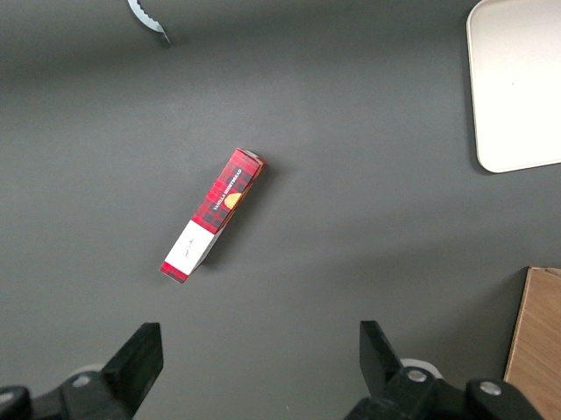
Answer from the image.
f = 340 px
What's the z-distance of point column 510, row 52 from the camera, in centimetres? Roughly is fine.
51
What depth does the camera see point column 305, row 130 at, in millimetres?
533
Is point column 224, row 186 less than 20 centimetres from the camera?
no
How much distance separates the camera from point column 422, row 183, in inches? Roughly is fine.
21
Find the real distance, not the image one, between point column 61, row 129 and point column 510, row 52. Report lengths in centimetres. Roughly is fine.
70
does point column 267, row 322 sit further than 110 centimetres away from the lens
no
